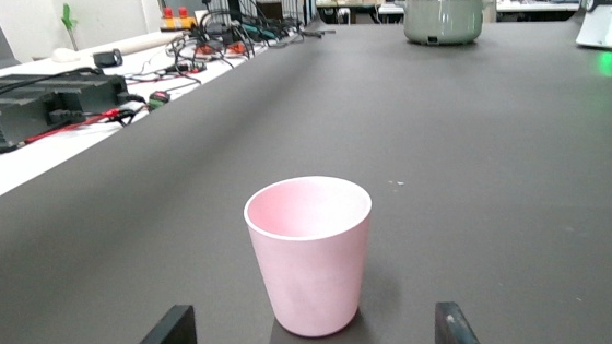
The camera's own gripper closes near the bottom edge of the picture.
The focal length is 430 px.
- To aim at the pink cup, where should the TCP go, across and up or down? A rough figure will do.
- 2 centimeters left; 2 centimeters up
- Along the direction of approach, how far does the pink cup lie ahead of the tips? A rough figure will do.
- 13 centimeters
